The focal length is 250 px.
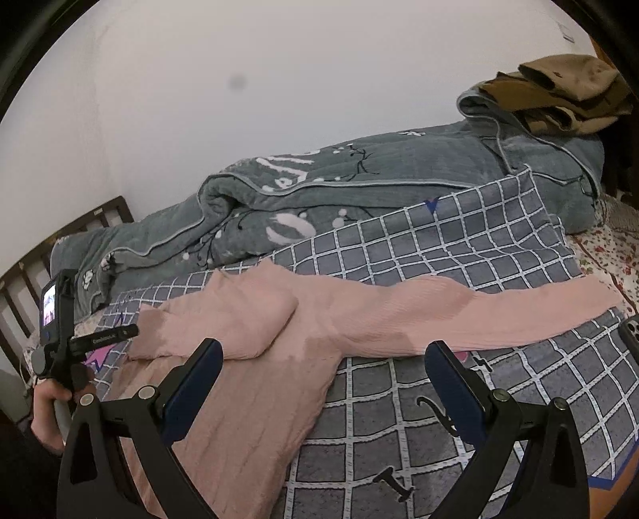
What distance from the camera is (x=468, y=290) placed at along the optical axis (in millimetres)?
237

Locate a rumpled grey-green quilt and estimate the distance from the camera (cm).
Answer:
(360, 188), 42.5 cm

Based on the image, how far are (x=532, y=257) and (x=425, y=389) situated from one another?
0.891ft

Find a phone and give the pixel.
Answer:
(631, 339)

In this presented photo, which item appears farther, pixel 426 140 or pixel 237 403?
pixel 426 140

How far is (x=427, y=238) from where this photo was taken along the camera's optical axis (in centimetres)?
37.1

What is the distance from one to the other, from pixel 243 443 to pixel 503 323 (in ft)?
0.89

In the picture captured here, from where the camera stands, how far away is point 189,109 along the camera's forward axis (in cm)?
70.6

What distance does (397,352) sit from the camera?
21.7 cm

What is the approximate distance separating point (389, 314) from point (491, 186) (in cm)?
27.8

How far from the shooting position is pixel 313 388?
207 millimetres

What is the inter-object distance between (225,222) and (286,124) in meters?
0.46

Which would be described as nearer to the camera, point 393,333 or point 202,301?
point 393,333

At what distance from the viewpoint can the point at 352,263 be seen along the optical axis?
39.5cm

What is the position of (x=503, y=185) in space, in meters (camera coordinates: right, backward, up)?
(0.293, -0.307, 0.142)

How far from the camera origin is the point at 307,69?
60.5cm

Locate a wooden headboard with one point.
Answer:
(45, 247)

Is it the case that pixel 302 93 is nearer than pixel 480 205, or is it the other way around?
pixel 480 205

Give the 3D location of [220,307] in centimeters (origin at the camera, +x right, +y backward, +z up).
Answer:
(-17.1, -37.7, -5.8)

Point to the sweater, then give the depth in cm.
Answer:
(256, 383), 22.6 cm

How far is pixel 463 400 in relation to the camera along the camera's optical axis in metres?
0.07
